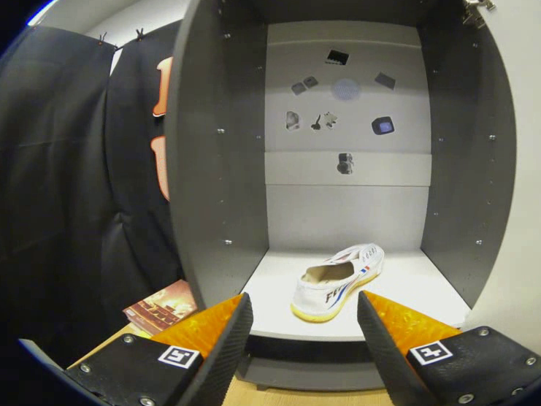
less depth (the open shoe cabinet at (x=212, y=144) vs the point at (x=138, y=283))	open shoe cabinet at (x=212, y=144)
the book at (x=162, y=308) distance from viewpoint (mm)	573
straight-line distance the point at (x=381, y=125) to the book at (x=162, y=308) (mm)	777
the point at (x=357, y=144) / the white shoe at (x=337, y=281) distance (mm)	328
